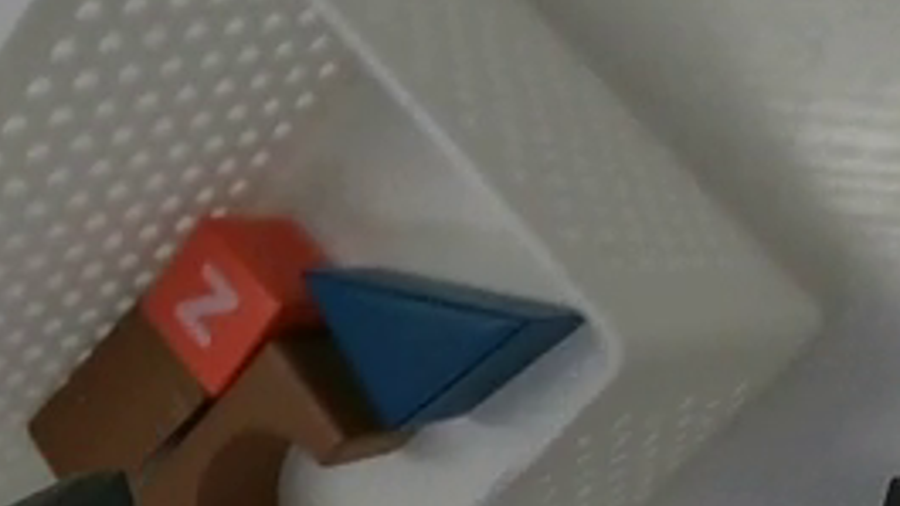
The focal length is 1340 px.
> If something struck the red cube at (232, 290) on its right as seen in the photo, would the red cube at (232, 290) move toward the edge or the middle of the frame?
The edge
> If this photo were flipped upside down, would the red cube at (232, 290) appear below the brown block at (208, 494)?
Yes
